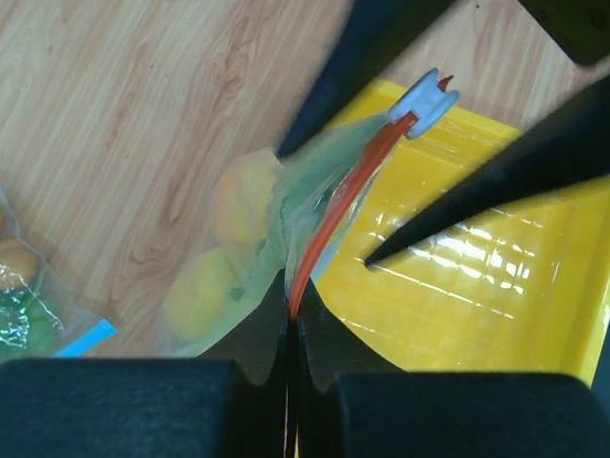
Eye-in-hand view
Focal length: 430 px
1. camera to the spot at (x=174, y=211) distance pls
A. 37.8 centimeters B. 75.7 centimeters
A
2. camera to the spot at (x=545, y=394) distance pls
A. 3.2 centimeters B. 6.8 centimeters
A
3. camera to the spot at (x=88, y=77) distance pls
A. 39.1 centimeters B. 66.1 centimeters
A
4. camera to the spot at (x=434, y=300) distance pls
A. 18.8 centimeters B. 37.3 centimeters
B
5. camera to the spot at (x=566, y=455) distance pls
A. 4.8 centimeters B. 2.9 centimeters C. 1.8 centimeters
B
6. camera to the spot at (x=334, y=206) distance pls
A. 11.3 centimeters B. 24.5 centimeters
A
